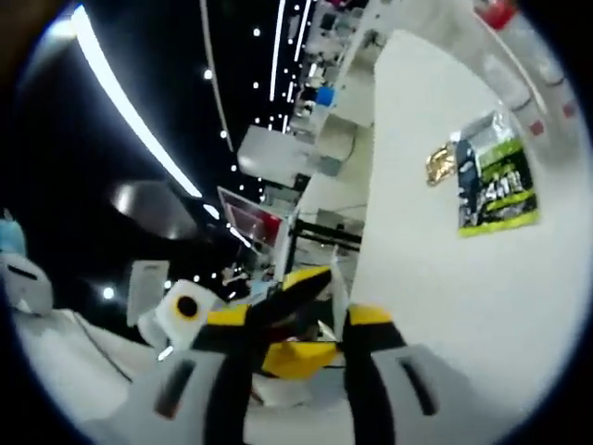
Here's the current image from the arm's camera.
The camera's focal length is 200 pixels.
What depth would a depth sensor at the camera report for the spot at pixel x=278, y=371, in feet?
Answer:
0.3 ft.
Which is the more faraway one, the spot at pixel x=211, y=160 or the spot at pixel x=316, y=176?
Answer:
The spot at pixel x=211, y=160.
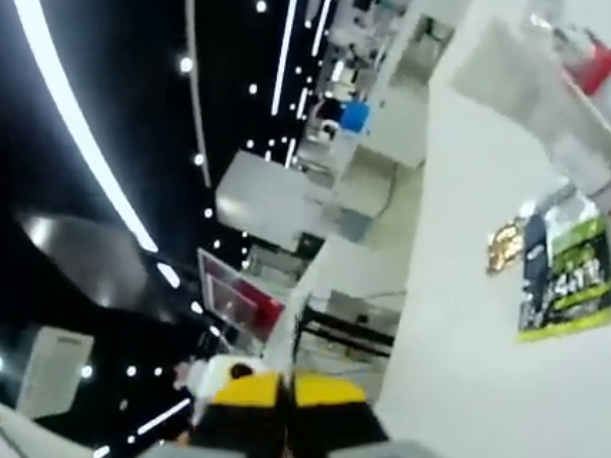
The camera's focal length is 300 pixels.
What depth would a depth sensor at the camera report for the spot at pixel x=213, y=167, in feet?
Answer:
15.0 ft.
Which is the more faraway one, the spot at pixel x=353, y=121 or the spot at pixel x=330, y=237?
Answer:
The spot at pixel x=353, y=121.
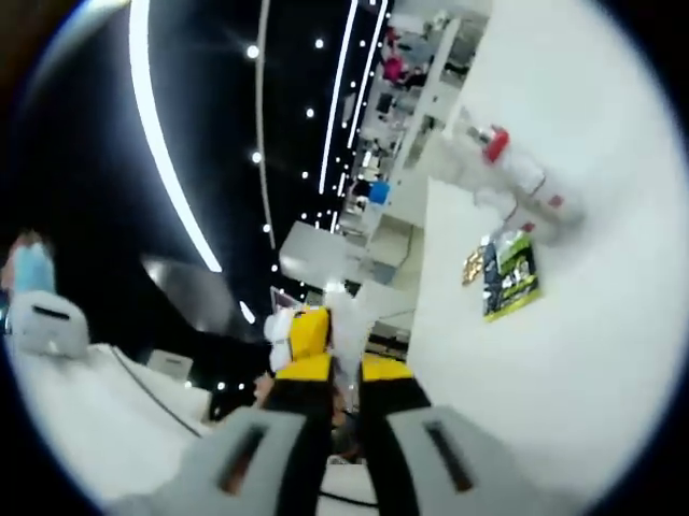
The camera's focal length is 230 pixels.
What depth would a depth sensor at the camera report for the spot at pixel x=350, y=225, in feet?
Answer:
17.5 ft.
Which is the more faraway one, the spot at pixel x=205, y=305 or the spot at pixel x=536, y=235?
Answer:
The spot at pixel x=205, y=305.
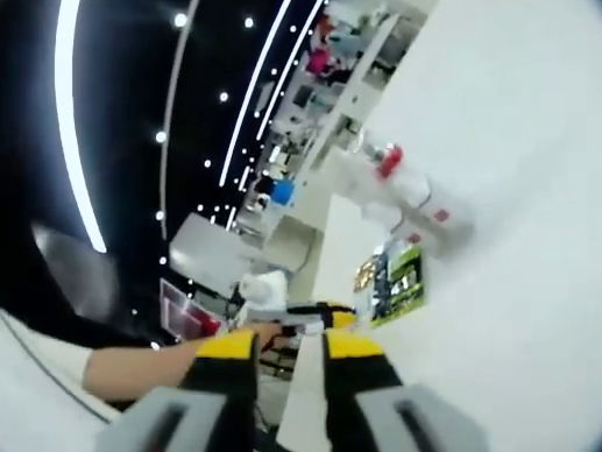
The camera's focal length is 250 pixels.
What depth would a depth sensor at the camera report for the spot at pixel x=309, y=334, in feet?
Answer:
1.2 ft.
Which is the more faraway one, the spot at pixel x=257, y=329 or the spot at pixel x=238, y=355?
Answer:
The spot at pixel x=257, y=329.
